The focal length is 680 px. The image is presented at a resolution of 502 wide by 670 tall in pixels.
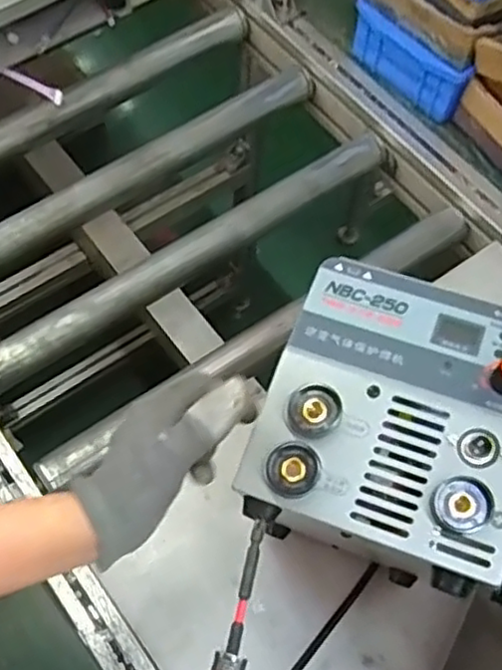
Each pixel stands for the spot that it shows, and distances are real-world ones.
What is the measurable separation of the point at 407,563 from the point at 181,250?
44.3 centimetres

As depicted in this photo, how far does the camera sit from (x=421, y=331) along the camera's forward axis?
17.04 inches

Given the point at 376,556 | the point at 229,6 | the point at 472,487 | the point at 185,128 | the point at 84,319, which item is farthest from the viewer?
the point at 229,6

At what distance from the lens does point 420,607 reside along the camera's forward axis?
1.978 feet

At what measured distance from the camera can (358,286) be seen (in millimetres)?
449

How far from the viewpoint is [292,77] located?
1.00 m

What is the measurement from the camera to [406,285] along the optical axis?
0.45 m

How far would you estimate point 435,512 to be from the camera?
0.38m

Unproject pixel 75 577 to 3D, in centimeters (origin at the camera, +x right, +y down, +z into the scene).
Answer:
(-16.9, 23.3, 61.5)

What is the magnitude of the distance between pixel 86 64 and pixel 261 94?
0.30 metres

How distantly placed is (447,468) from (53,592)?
0.40m

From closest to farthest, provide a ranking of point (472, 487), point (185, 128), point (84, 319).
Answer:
point (472, 487) → point (84, 319) → point (185, 128)

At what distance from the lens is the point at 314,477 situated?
39.1 centimetres

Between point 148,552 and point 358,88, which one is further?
point 358,88

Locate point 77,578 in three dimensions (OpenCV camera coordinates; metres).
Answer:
(-0.167, 0.234, 0.614)

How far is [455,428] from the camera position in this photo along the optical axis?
1.302 ft

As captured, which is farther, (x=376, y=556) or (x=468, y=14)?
(x=468, y=14)

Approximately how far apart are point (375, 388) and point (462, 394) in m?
0.05

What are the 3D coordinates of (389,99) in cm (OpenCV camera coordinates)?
(17.2, -29.2, 94.9)

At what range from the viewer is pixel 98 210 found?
35.19 inches

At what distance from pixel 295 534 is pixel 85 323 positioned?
1.131 feet

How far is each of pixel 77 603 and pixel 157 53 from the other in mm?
764

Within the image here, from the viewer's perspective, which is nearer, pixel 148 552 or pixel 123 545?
pixel 123 545
